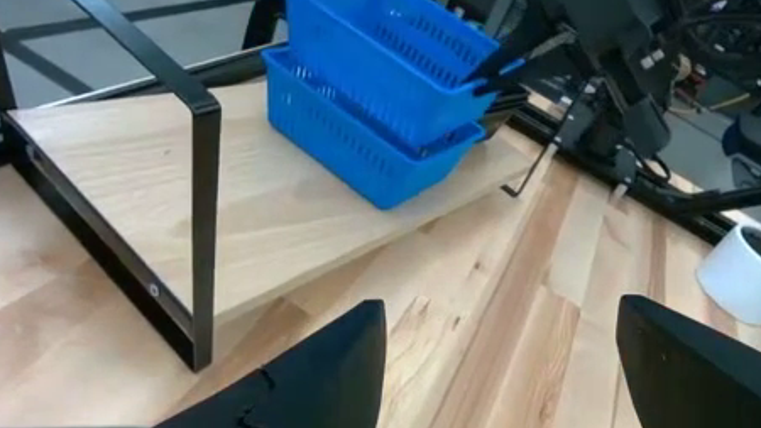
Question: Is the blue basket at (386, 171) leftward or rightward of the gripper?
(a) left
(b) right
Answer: (a) left

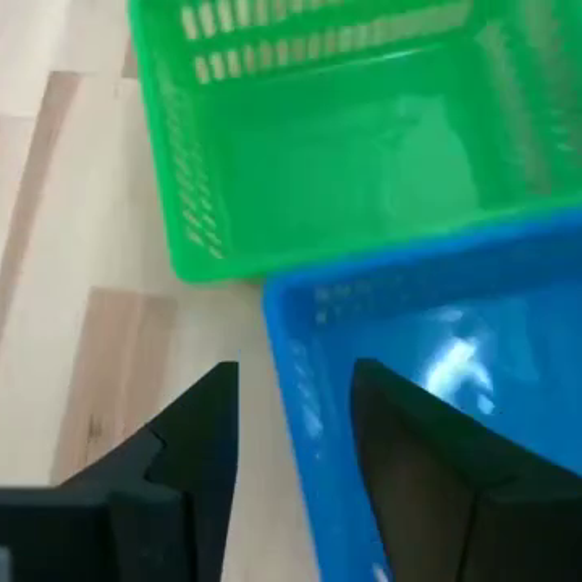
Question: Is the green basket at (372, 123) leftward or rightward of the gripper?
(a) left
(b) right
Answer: (b) right

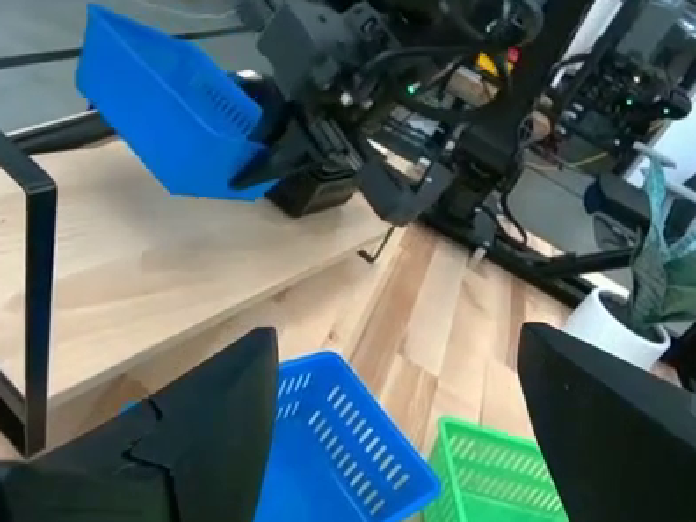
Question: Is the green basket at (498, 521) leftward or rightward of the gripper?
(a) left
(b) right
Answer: (b) right

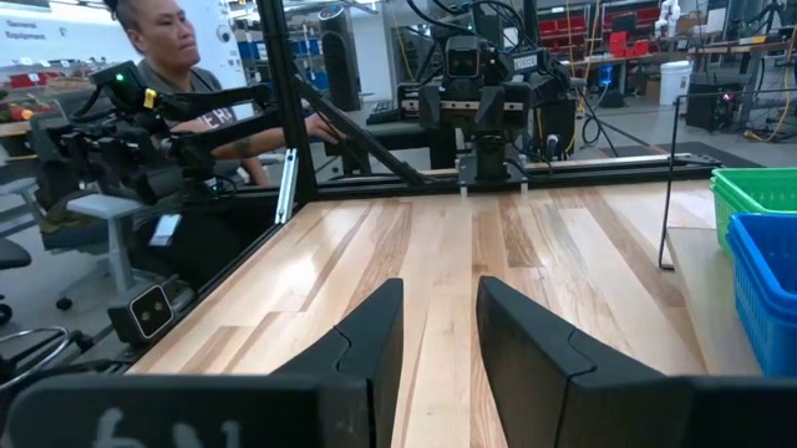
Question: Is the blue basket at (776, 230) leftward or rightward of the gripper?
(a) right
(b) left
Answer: (a) right

